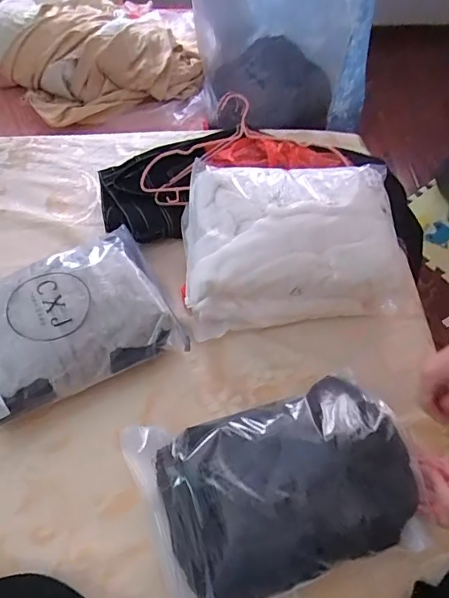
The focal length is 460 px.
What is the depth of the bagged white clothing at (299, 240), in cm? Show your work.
Edges: (184, 251), (404, 251)
Physical size: about 39.8 cm
Apparent size = 404 - 184 = 220 px
Depth = focal length * physical size / apparent size = 460 * 39.8 / 220 = 83.2 cm
